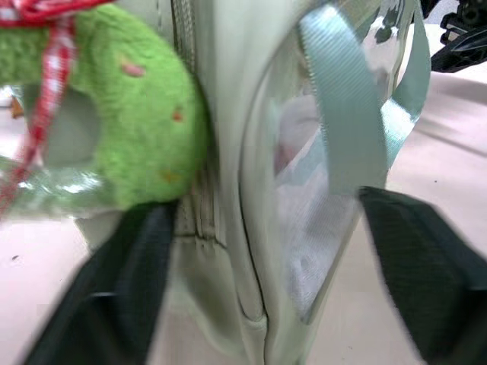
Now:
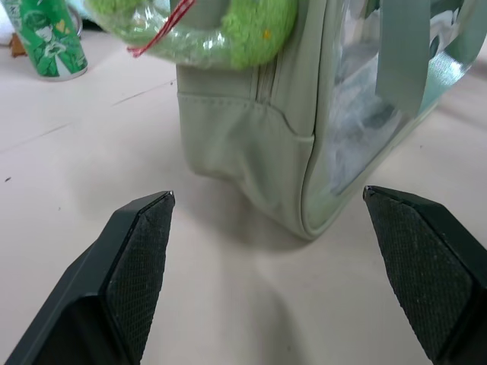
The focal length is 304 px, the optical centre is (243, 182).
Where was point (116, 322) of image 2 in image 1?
on the gripper
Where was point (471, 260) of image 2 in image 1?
on the gripper
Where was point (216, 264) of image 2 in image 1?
hidden
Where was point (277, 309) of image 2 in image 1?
out of view
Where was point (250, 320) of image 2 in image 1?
out of view
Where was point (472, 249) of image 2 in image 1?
on the gripper
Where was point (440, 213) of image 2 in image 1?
on the gripper
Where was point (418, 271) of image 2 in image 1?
on the gripper
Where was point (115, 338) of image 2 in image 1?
on the gripper
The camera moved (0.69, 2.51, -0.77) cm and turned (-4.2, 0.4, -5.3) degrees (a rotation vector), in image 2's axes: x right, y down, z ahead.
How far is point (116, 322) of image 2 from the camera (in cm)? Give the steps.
In image 1: it moves with the camera, so can't triangulate
Estimated depth ≈ 6.0 cm
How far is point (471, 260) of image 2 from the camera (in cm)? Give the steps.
In image 1: it moves with the camera, so can't triangulate
Estimated depth ≈ 6.0 cm
